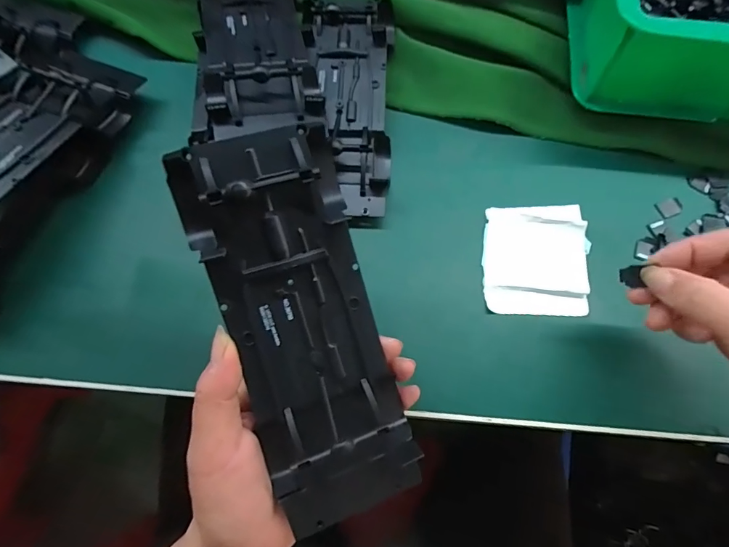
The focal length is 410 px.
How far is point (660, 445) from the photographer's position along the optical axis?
1.984 feet

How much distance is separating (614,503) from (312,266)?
26.38 inches

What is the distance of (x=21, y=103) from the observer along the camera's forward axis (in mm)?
287

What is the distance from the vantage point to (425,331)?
263mm

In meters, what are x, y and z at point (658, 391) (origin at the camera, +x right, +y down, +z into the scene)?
(0.187, 0.075, 0.258)

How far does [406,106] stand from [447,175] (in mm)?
73

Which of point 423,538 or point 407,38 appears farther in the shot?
point 423,538

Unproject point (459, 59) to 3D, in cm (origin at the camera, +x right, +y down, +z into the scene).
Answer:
(8.0, -17.9, 34.8)

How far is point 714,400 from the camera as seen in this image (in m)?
0.248

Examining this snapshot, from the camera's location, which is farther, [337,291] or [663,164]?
[663,164]

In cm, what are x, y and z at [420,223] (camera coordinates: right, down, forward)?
(4.0, -3.5, 29.3)

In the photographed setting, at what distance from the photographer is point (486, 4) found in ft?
1.204

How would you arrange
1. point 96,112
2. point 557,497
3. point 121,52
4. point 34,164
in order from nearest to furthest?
point 34,164, point 96,112, point 121,52, point 557,497

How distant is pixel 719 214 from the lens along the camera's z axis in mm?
299

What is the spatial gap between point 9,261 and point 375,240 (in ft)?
0.781

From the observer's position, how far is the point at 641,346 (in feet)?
0.870

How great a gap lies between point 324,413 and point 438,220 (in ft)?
0.525

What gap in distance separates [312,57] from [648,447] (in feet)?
2.301

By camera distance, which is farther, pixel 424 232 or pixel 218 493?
pixel 424 232

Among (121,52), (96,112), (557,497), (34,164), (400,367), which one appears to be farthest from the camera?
(557,497)

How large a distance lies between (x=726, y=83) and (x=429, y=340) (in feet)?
0.922

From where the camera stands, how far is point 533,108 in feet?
1.085

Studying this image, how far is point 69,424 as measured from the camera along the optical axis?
3.178 feet
